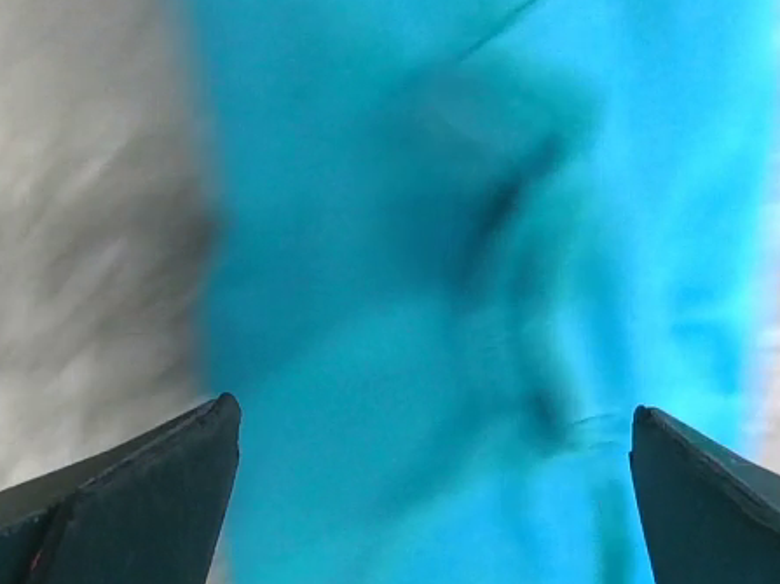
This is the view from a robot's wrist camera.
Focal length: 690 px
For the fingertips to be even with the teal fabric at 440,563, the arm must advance 1.3 centimeters.
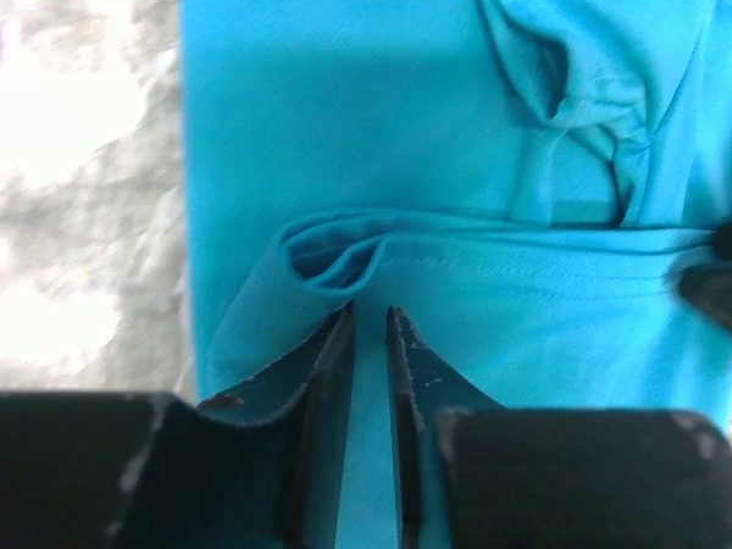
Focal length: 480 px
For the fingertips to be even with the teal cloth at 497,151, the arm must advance 4.0 centimeters.
